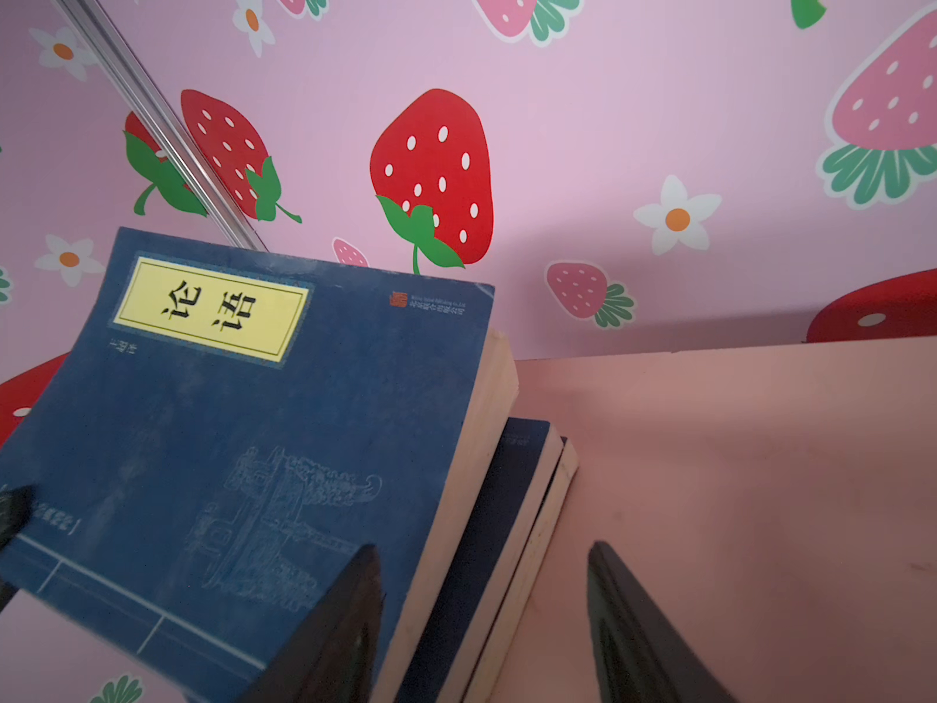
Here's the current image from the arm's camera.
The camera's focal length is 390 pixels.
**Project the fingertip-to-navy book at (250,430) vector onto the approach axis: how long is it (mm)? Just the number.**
55

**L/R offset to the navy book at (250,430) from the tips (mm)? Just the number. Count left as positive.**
84

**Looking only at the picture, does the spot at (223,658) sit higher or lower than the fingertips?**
lower

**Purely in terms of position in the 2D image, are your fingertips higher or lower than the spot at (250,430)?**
lower

